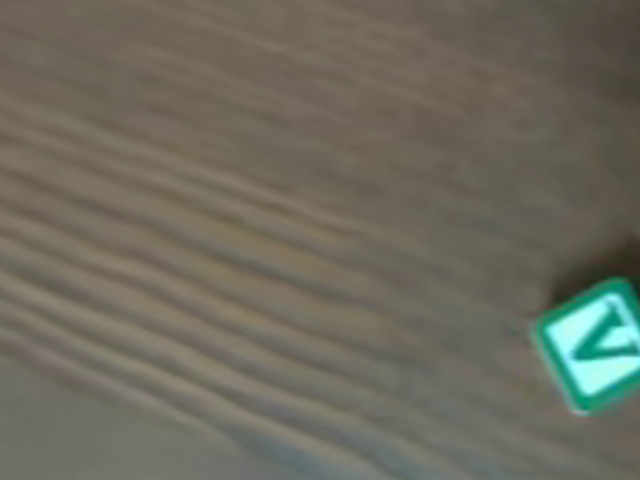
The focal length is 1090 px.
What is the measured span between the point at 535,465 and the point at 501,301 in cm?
5.3

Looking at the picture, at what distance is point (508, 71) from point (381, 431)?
0.121 m

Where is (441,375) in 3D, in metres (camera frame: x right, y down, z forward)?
(0.039, 0.042, 0.340)

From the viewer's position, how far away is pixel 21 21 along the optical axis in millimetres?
388

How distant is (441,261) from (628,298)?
67 millimetres

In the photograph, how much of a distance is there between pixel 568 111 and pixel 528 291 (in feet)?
0.194

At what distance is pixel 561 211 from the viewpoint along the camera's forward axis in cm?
34.0

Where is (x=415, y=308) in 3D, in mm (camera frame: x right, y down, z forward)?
(31, 21, 345)

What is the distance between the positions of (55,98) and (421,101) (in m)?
0.117

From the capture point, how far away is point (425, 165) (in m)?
0.352

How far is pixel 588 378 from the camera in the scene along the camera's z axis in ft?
0.986

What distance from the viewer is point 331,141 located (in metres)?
0.360

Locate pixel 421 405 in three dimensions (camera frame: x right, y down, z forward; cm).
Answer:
(3.2, 5.1, 33.9)

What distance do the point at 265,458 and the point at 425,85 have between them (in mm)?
129

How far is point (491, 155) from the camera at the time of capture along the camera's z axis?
34.8cm

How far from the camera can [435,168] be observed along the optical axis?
0.351 m

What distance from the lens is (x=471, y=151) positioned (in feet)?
1.147

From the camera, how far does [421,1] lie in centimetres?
36.1
